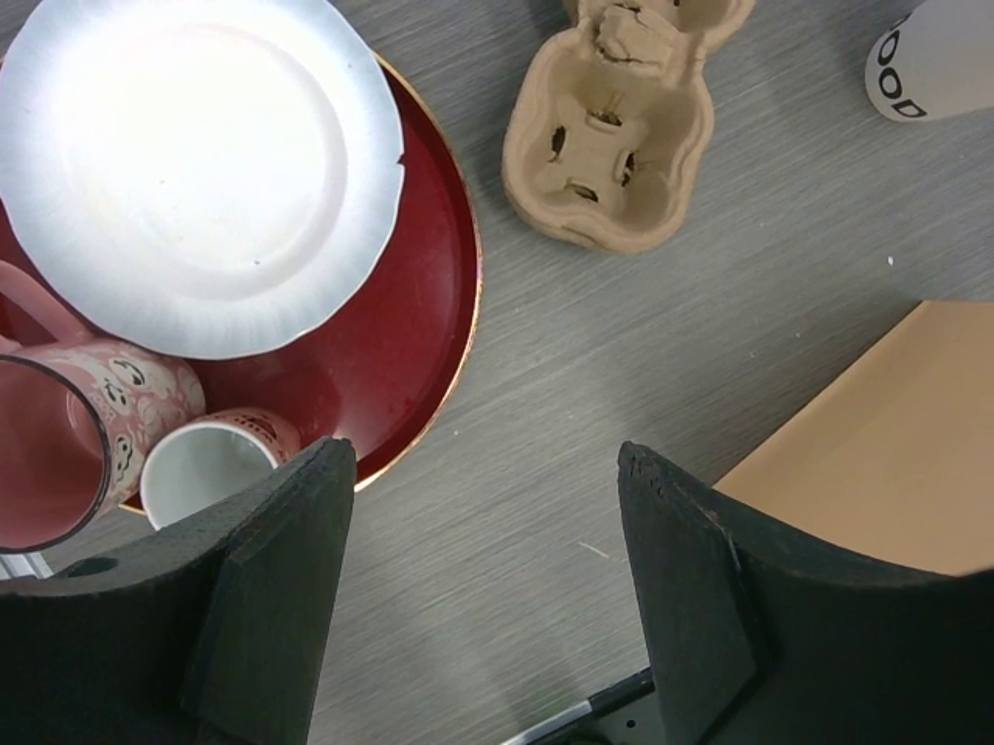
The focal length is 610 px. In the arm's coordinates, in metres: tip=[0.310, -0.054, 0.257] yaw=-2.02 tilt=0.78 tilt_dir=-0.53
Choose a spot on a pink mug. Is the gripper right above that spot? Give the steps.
Pink mug: at (87, 402)
Where the gripper would land: (459, 369)
Gap right in the picture: about -0.160 m
Gap up in the picture: about -0.004 m
Picture right, in the arm's axes = (cos(yaw), sin(yaw)) = (cos(-2.02), sin(-2.02)) = (-0.434, -0.901)
Picture up, in the arm's axes = (-sin(yaw), cos(yaw)) = (0.901, -0.434)
Move = gap right * picture right + gap up * picture up = -0.160 * (-0.434, -0.901) + (-0.004) * (0.901, -0.434) = (0.066, 0.146) m
New position = tip + move = (0.310, -0.054) + (0.066, 0.146) = (0.376, 0.092) m
Length of the move = sqrt(0.066^2 + 0.146^2) = 0.160 m
Lined up (within 0.02 m)? 0.160 >= 0.02, so no
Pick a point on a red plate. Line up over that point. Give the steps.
Red plate: at (370, 379)
Where the gripper would land: (459, 369)
Gap right in the picture: about -0.055 m
Gap up in the picture: about -0.008 m
Picture right, in the arm's axes = (cos(yaw), sin(yaw)) = (cos(-2.02), sin(-2.02)) = (-0.434, -0.901)
Picture up, in the arm's axes = (-sin(yaw), cos(yaw)) = (0.901, -0.434)
Move = gap right * picture right + gap up * picture up = -0.055 * (-0.434, -0.901) + (-0.008) * (0.901, -0.434) = (0.017, 0.053) m
New position = tip + move = (0.310, -0.054) + (0.017, 0.053) = (0.327, -0.001) m
Length of the move = sqrt(0.017^2 + 0.053^2) = 0.056 m
Lined up already (within 0.02 m)? 0.056 >= 0.02, so no
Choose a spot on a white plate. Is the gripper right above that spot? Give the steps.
White plate: at (202, 151)
Where the gripper would land: (459, 369)
Gap right in the picture: about -0.143 m
Gap up in the picture: about 0.124 m
Picture right, in the arm's axes = (cos(yaw), sin(yaw)) = (cos(-2.02), sin(-2.02)) = (-0.434, -0.901)
Picture up, in the arm's axes = (-sin(yaw), cos(yaw)) = (0.901, -0.434)
Move = gap right * picture right + gap up * picture up = -0.143 * (-0.434, -0.901) + 0.124 * (0.901, -0.434) = (0.174, 0.075) m
New position = tip + move = (0.310, -0.054) + (0.174, 0.075) = (0.484, 0.021) m
Length of the move = sqrt(0.174^2 + 0.075^2) = 0.189 m
Lined up (within 0.02 m)? 0.189 >= 0.02, so no
